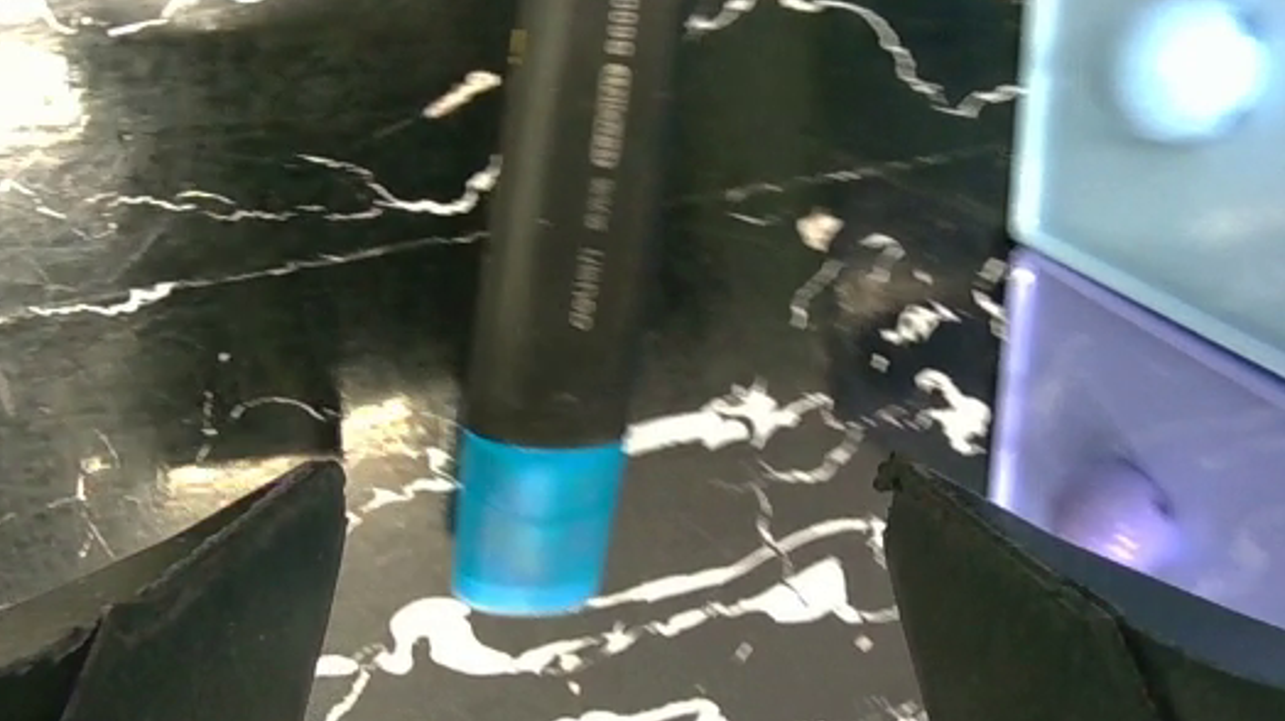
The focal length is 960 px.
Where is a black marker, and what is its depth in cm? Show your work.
Position in the image: (577, 202)
Edge pixels: (485, 271), (643, 292)
Apparent size = sqrt((643 - 485)**2 + (292 - 271)**2) = 159 px
True size ~ 2.4 cm
Depth = focal length * true size / apparent size = 960 * 2.4 / 159 = 14.5 cm
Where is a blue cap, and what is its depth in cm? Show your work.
Position in the image: (535, 508)
Edge pixels: (458, 521), (612, 532)
Apparent size = sqrt((612 - 458)**2 + (532 - 521)**2) = 154 px
True size ~ 2.6 cm
Depth = focal length * true size / apparent size = 960 * 2.6 / 154 = 16.2 cm
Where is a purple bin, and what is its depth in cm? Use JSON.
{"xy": [1143, 447], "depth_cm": 15.7}
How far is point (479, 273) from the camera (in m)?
0.15
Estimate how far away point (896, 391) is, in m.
0.19
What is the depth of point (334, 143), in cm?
13.9
